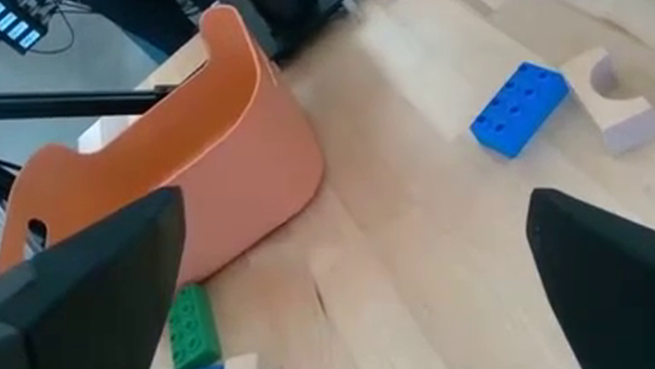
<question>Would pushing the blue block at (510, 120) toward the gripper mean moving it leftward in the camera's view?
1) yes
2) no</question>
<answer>1)</answer>
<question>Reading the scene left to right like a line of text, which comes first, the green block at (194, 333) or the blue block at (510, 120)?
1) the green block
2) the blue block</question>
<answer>1)</answer>
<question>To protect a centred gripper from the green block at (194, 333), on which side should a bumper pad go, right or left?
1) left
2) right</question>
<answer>1)</answer>
